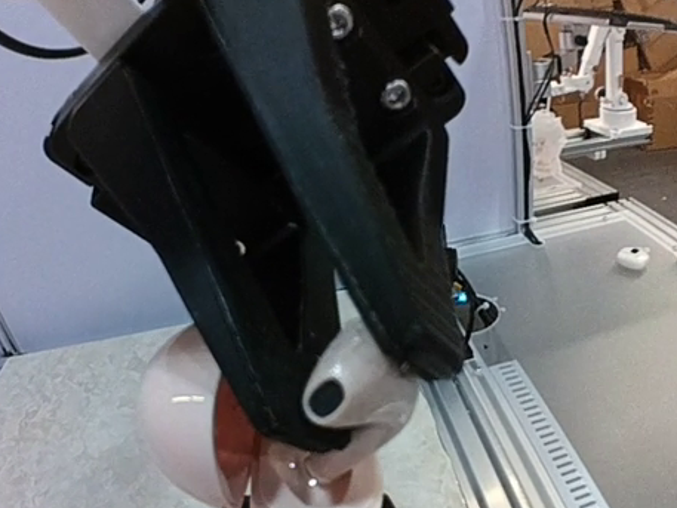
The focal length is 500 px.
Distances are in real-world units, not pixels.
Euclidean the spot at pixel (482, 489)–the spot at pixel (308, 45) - 48.3 centimeters.
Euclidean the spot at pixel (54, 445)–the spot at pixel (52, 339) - 35.0 centimeters.
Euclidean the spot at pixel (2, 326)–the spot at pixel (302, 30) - 102.6 centimeters.
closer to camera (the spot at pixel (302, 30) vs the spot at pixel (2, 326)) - The spot at pixel (302, 30).
